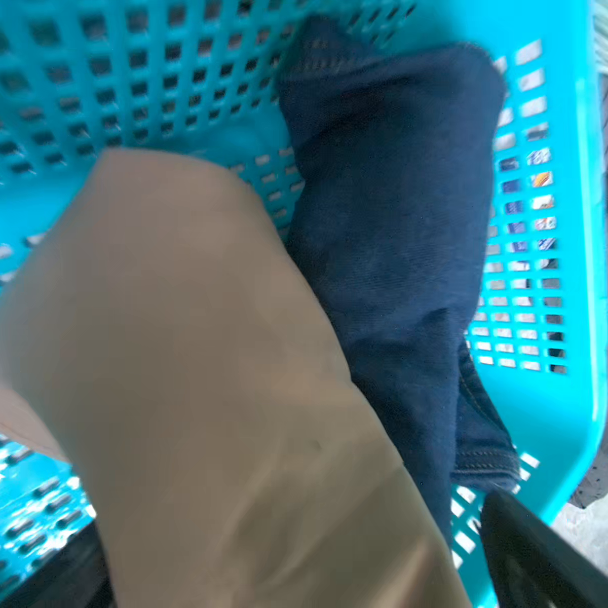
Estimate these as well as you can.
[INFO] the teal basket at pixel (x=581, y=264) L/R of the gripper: Right
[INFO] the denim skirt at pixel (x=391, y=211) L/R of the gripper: Right
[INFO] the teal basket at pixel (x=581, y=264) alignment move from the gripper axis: 13.1 cm to the right and 3.0 cm up
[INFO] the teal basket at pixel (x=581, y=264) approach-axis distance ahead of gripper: 9.5 cm
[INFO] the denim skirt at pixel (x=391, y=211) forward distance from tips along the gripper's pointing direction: 6.7 cm
